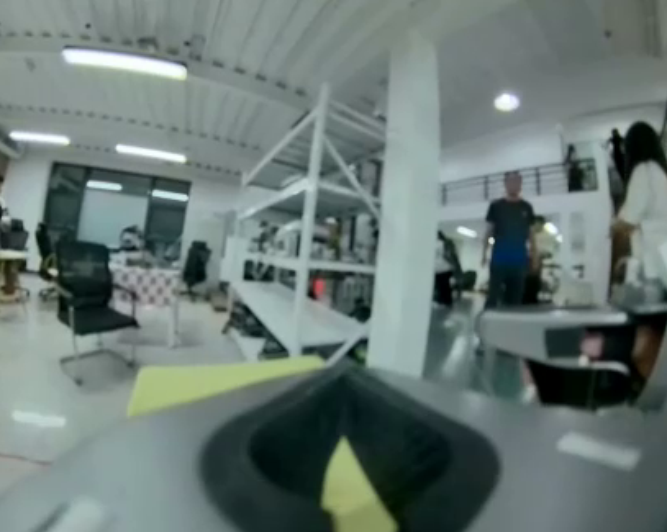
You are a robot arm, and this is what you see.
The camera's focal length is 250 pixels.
(1) Of the surface at (425, 89) and the surface at (110, 267), which is a longer way from the camera?
Solution: The surface at (110, 267).
(2) Of the surface at (476, 218) and the surface at (153, 262), which is a longer way from the camera?
Solution: The surface at (476, 218).
(3) Of the surface at (167, 151) and the surface at (240, 92), which is a longer way from the camera?
Solution: The surface at (167, 151).
(4) If I drew a straight line from the surface at (425, 89) to the surface at (476, 218), how long would it be?
Solution: 6.15 meters.
